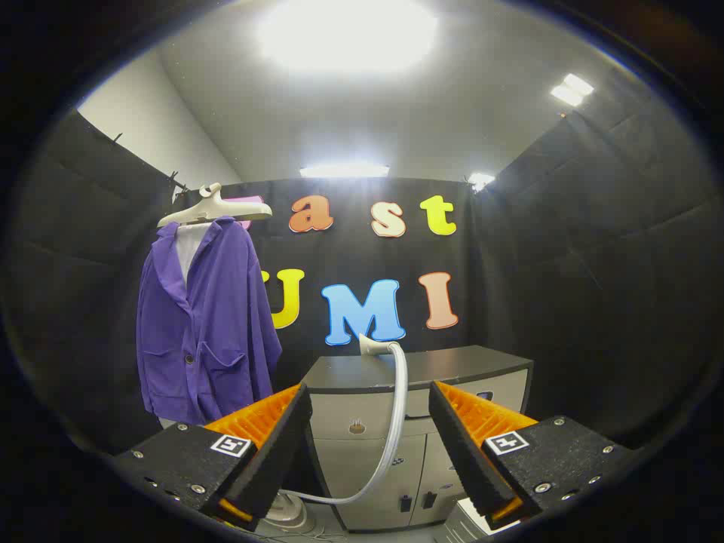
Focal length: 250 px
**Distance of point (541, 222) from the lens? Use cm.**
78.0 cm

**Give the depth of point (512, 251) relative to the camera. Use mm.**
944 mm

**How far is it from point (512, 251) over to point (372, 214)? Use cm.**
70.7 cm

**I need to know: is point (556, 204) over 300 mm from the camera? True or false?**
true

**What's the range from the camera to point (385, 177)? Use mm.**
1323 mm

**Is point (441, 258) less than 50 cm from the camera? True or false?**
false

